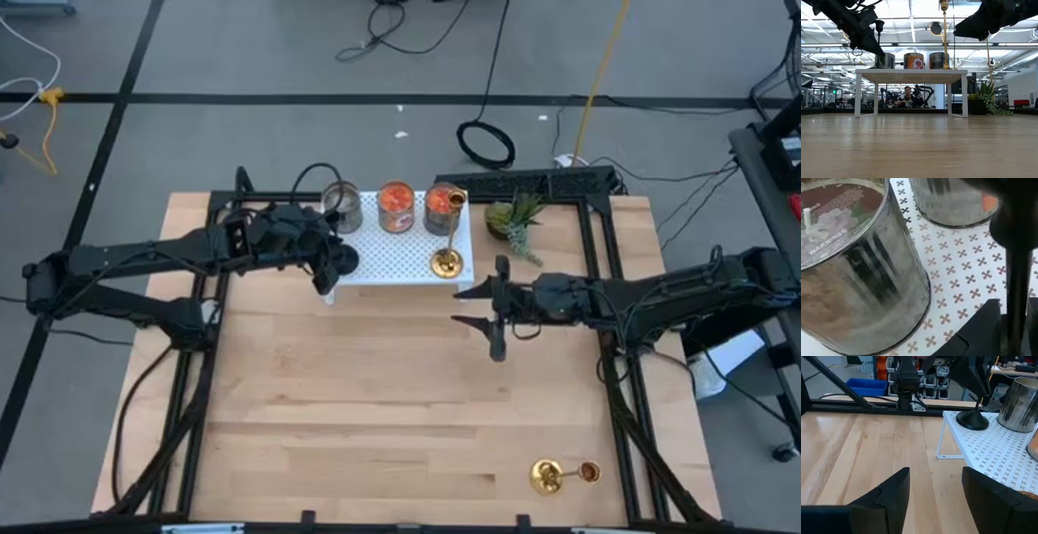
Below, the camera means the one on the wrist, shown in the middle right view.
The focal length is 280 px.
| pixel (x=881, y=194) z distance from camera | 12.8 centimetres |
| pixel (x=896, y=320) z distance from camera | 15.5 centimetres |
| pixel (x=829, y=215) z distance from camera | 14.1 centimetres |
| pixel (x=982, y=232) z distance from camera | 20.3 centimetres |
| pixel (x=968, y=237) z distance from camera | 20.3 centimetres |
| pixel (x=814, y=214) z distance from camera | 14.3 centimetres |
